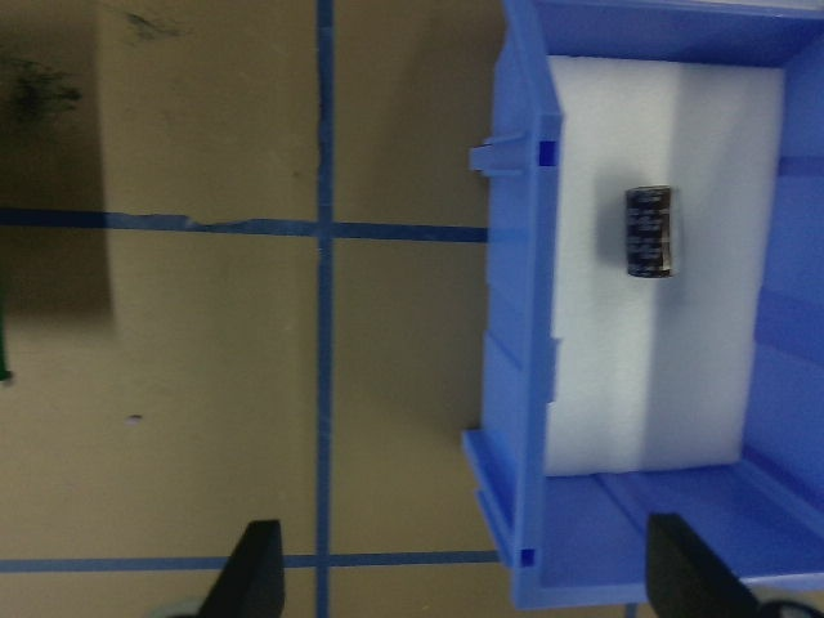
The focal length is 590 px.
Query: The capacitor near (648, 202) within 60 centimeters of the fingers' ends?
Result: yes
